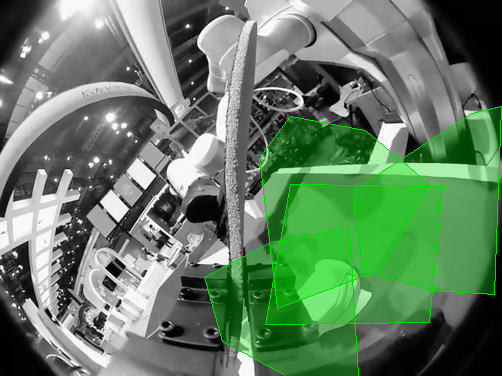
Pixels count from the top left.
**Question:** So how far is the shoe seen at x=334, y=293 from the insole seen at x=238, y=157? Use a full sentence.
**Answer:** The distance of the shoe seen at x=334, y=293 from the insole seen at x=238, y=157 is about 21.1 cm.

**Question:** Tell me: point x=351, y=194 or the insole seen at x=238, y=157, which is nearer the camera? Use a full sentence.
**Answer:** Point x=351, y=194 and the insole seen at x=238, y=157 differ in depth, and the closer of them is the insole seen at x=238, y=157.

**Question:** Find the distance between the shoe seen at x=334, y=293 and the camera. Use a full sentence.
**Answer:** The shoe seen at x=334, y=293 lies at roughly 15.8 cm from the camera.

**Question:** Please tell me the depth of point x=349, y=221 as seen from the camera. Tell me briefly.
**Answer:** The distance between the lens and point x=349, y=221 is 32.6 cm.

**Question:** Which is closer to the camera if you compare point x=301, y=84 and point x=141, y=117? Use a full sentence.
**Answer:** Checking point x=301, y=84 against point x=141, y=117, the one with less depth is point x=301, y=84.

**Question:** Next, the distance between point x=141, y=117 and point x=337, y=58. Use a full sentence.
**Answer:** Point x=337, y=58 lies at a distance from point x=141, y=117 of about 646.2 cm.

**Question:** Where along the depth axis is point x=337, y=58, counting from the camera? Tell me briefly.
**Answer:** The scene depth at point x=337, y=58 is 32.3 cm.

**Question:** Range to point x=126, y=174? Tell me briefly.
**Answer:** The depth of point x=126, y=174 is 561.2 cm.

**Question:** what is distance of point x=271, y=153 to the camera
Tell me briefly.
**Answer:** The camera is separated from point x=271, y=153 by 258.2 cm.

